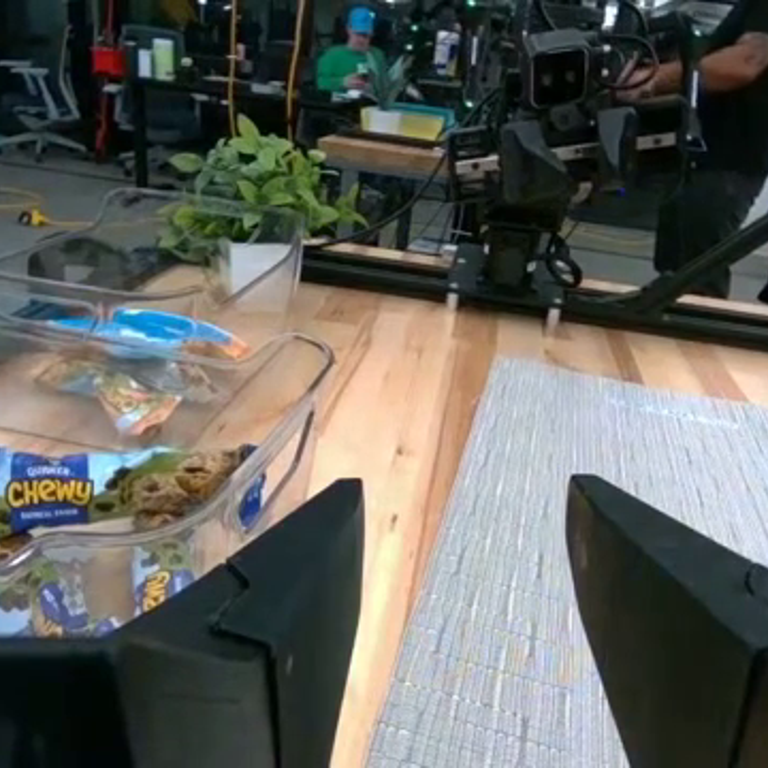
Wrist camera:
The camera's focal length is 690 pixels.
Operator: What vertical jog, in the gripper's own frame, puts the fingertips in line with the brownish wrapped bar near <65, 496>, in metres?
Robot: Down: 0.088 m.
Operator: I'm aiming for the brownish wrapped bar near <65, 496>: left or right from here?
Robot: Left.
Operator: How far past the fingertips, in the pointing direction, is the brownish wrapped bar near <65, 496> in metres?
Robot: 0.165 m.
